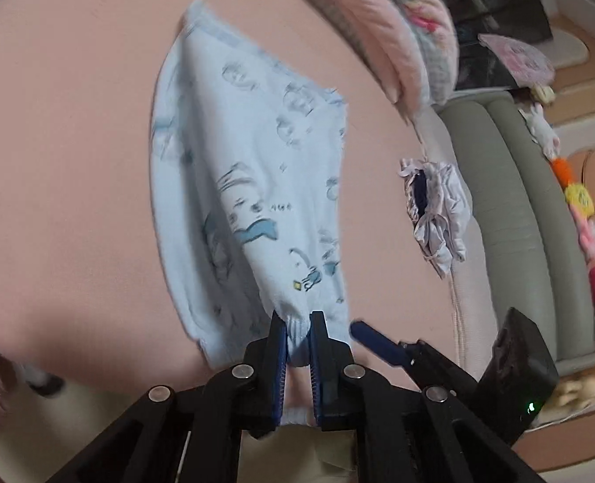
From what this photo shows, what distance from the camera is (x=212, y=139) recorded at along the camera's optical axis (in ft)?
0.53

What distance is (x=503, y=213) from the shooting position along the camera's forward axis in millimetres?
925

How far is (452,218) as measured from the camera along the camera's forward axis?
0.48 meters

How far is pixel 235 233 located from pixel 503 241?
1.15 meters

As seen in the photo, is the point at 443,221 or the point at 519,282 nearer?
the point at 443,221

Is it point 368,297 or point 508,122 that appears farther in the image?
point 508,122

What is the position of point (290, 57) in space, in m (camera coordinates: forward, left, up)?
(0.344, 0.010, 0.281)

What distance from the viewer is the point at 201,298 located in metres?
0.16

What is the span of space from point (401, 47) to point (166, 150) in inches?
28.61

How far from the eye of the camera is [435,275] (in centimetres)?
56.3

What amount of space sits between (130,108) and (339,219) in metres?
0.24

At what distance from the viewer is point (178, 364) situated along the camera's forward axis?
138 mm

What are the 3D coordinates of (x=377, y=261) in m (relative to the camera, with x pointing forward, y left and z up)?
(0.356, -0.109, -0.028)

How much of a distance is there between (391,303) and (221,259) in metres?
0.28

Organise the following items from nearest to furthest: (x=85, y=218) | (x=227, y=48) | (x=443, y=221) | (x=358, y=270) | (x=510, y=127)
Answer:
(x=85, y=218) → (x=227, y=48) → (x=358, y=270) → (x=443, y=221) → (x=510, y=127)

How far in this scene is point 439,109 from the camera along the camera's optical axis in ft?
4.33

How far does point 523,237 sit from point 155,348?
1239mm

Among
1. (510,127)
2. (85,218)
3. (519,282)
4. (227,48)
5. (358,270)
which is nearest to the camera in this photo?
(85,218)

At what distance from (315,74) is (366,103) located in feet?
0.62

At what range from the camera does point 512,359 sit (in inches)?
3.97

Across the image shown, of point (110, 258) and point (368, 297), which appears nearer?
point (110, 258)

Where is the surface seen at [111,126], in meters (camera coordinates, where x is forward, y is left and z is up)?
(0.137, 0.124, 0.077)

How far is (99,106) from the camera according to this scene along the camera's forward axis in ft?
0.43
